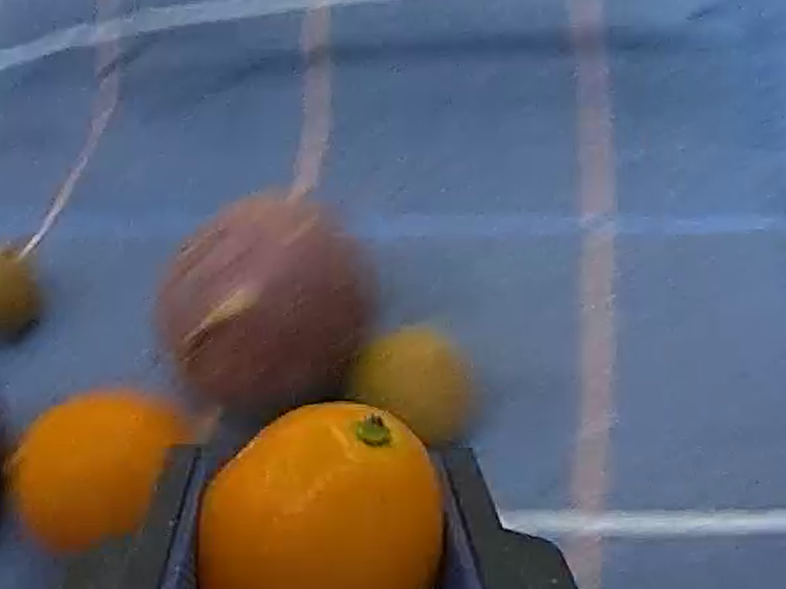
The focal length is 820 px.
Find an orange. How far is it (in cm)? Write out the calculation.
Location: (320, 527)
Edge pixels: (199, 533), (441, 533)
Size in pixels = 441 - 199 = 242 px
Actual size: about 3.0 cm
Depth = focal length * actual size / size in pixels = 820 * 3.0 / 242 = 10.2 cm
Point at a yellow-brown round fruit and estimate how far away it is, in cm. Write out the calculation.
Location: (409, 371)
Edge pixels: (365, 347), (472, 409)
Size in pixels = sqrt((472 - 365)^2 + (409 - 347)^2) = 124 px
Actual size: about 2.7 cm
Depth = focal length * actual size / size in pixels = 820 * 2.7 / 124 = 17.9 cm
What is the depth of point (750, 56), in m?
0.223
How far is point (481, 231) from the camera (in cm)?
22.6
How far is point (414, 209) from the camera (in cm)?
23.9
